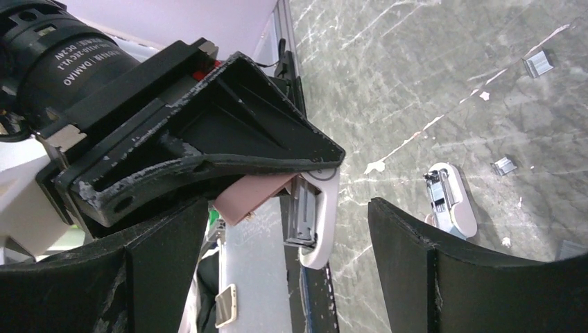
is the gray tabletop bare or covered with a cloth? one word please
bare

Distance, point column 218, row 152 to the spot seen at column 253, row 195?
2.8 centimeters

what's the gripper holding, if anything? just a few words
a small pink and white stapler

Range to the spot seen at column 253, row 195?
15.1 centimeters

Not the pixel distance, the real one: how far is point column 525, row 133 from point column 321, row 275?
29.0 centimeters

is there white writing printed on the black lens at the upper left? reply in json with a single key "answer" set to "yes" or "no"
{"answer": "yes"}

